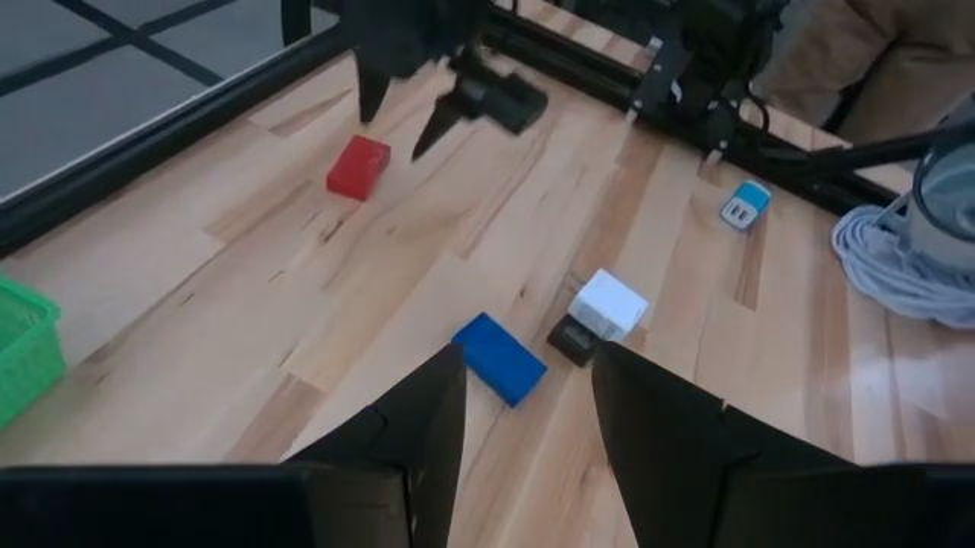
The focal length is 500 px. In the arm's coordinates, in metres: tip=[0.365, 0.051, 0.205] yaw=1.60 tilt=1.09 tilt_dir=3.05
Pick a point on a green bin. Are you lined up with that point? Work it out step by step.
Green bin: at (32, 358)
Where the gripper would land if it went straight down: below the image
Gap right in the image ≈ -0.214 m
Gap up in the image ≈ 0.077 m
Image right, in the arm's axes = (cos(yaw), sin(yaw)) = (cos(1.60), sin(1.60)) = (-0.029, 1.000)
Image up, in the arm's axes = (-sin(yaw), cos(yaw)) = (-1.000, -0.029)
Move = gap right · image right + gap up · image up = -0.214 · (-0.029, 1.000) + 0.077 · (-1.000, -0.029) = (-0.071, -0.216) m
Target = tip + move = (0.365, 0.051) + (-0.071, -0.216) = (0.294, -0.165) m
Length of the move = √((-0.071)² + (-0.216)²) = 0.227 m
Lined up (within 0.02 m)? 0.227 ≥ 0.02, so no
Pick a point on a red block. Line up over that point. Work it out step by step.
Red block: at (363, 160)
Where the gripper would land if it went straight down: below the image
Gap right in the image ≈ -0.083 m
Gap up in the image ≈ 0.298 m
Image right, in the arm's axes = (cos(yaw), sin(yaw)) = (cos(1.60), sin(1.60)) = (-0.029, 1.000)
Image up, in the arm's axes = (-sin(yaw), cos(yaw)) = (-1.000, -0.029)
Move = gap right · image right + gap up · image up = -0.083 · (-0.029, 1.000) + 0.298 · (-1.000, -0.029) = (-0.296, -0.092) m
Target = tip + move = (0.365, 0.051) + (-0.296, -0.092) = (0.069, -0.041) m
Length of the move = √((-0.296)² + (-0.092)²) = 0.310 m
Lined up to begin with (within 0.02 m)? 0.310 ≥ 0.02, so no
